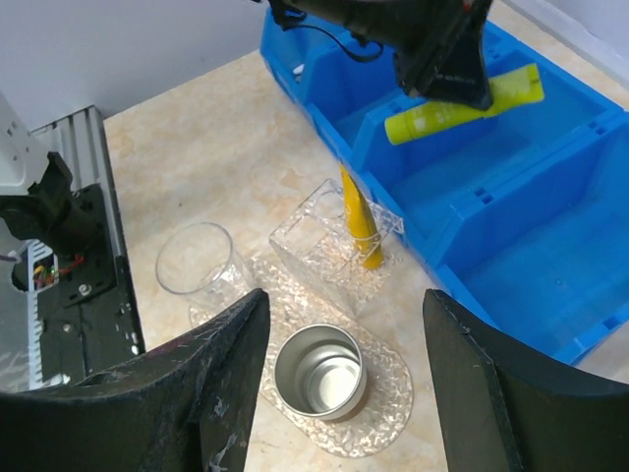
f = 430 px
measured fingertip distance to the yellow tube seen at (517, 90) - 0.303 meters
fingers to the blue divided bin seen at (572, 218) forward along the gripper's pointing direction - 0.246 meters
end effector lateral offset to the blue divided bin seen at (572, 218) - right 0.246 meters
